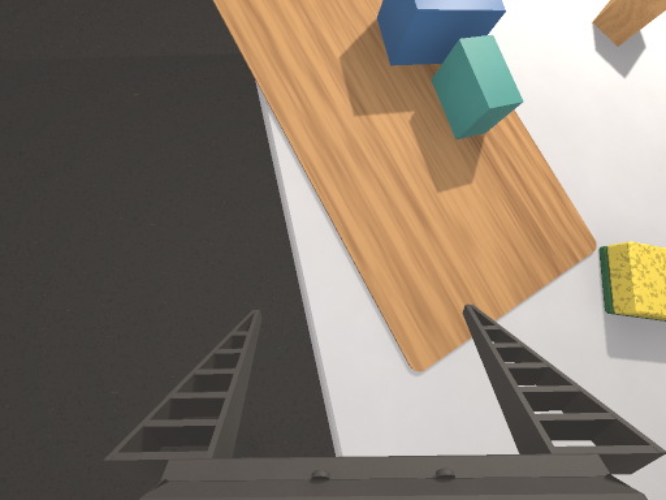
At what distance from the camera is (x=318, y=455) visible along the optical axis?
1.012m

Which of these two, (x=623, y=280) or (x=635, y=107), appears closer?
(x=623, y=280)

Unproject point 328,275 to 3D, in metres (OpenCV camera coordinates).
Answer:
(-0.003, 0.019, 0.210)

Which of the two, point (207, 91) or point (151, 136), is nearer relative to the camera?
point (151, 136)

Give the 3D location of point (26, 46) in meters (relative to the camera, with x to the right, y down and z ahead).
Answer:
(-1.160, -0.771, 1.088)

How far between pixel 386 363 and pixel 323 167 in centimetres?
15.4

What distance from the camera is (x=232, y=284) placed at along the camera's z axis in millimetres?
1067

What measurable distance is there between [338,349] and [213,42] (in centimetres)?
151.5

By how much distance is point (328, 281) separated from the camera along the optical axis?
8.23 inches

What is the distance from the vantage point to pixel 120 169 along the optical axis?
1068 mm

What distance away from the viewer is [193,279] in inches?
41.09

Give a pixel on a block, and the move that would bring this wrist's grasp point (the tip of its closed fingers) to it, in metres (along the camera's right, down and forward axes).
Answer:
(475, 86), offset (0.095, -0.155, 0.078)

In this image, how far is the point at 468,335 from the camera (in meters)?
0.220

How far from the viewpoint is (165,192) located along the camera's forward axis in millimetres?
1084

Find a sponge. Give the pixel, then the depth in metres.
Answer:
[634,280], 0.234 metres

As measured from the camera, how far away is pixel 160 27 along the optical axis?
1209 millimetres

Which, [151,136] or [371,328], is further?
[151,136]

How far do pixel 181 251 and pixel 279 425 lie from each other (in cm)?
71.0

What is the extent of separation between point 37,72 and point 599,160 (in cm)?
168.7
